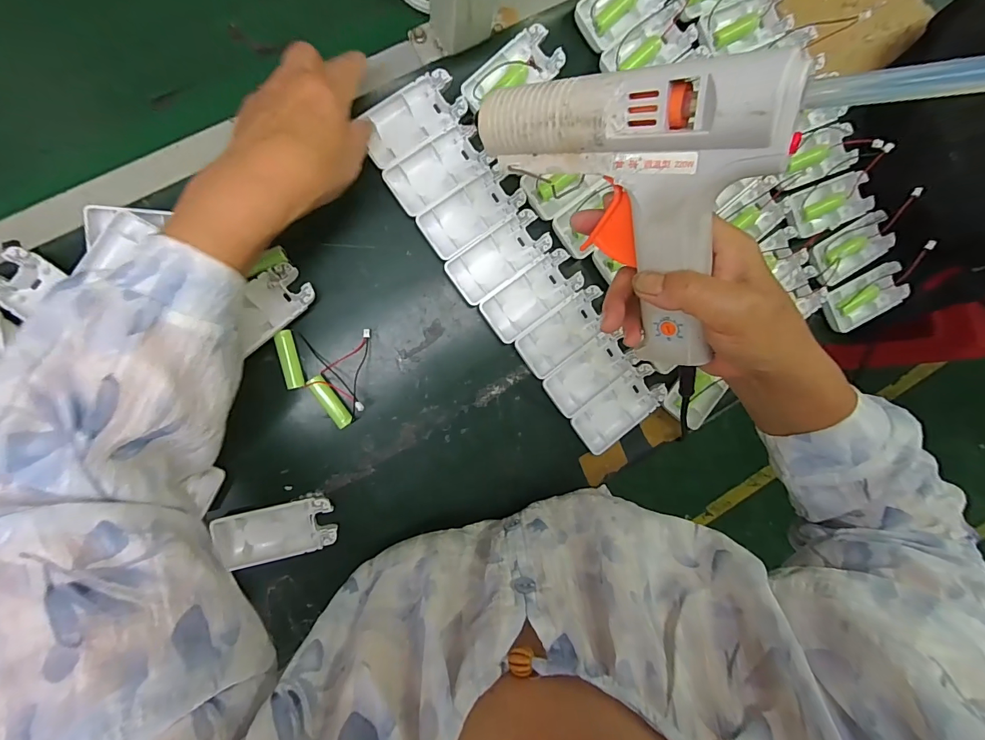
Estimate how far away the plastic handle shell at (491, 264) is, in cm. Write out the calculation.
Edge pixels: (462, 296), (548, 233)
Physical size: about 9.6 cm
Apparent size = sqrt((548 - 462)^2 + (296 - 233)^2) = 107 px
Focal length: about 420 px
Distance = focal length * physical size / apparent size = 420 * 9.6 / 107 = 37.7 cm
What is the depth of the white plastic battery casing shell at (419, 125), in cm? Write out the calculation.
Edge pixels: (373, 162), (463, 104)
Physical size: about 9.1 cm
Apparent size = sqrt((463 - 373)^2 + (162 - 104)^2) = 107 px
Distance = focal length * physical size / apparent size = 420 * 9.1 / 107 = 35.7 cm
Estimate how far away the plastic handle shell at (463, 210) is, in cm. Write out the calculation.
Edge pixels: (435, 252), (521, 193)
Physical size: about 9.2 cm
Apparent size = sqrt((521 - 435)^2 + (252 - 193)^2) = 104 px
Distance = focal length * physical size / apparent size = 420 * 9.2 / 104 = 37.2 cm
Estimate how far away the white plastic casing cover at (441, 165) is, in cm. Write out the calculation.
Edge pixels: (387, 185), (475, 129)
Physical size: about 9.3 cm
Apparent size = sqrt((475 - 387)^2 + (185 - 129)^2) = 104 px
Distance = focal length * physical size / apparent size = 420 * 9.3 / 104 = 37.6 cm
